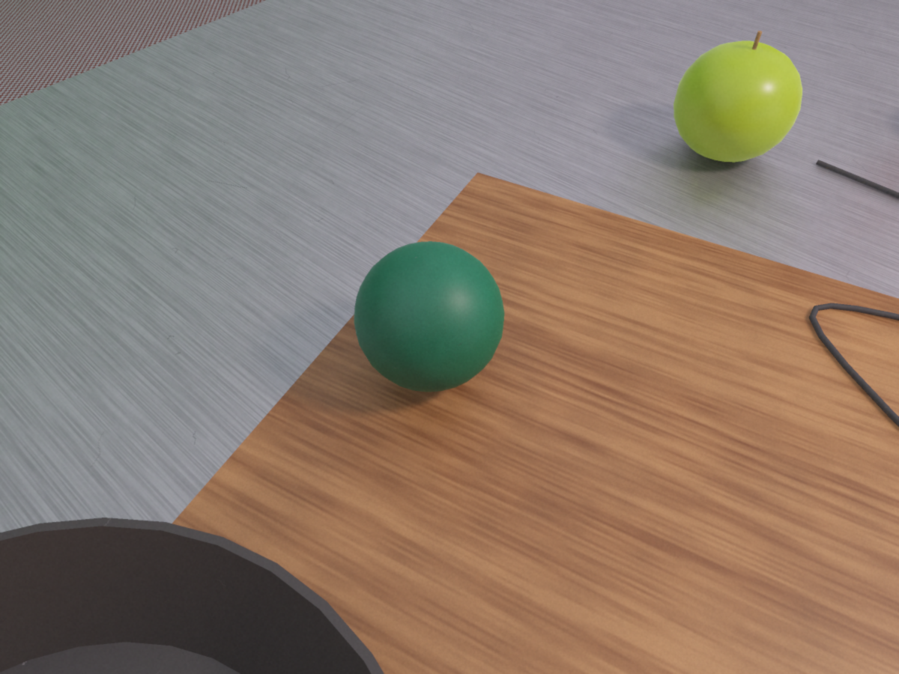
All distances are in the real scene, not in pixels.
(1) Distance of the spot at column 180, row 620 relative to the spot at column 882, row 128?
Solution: 51.3 centimetres
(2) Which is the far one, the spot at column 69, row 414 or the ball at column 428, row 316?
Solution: The spot at column 69, row 414
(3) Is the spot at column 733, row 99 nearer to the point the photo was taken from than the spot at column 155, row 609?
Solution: No
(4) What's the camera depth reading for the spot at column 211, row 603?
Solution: 21.6 centimetres
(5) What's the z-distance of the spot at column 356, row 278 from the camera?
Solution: 35.5 centimetres
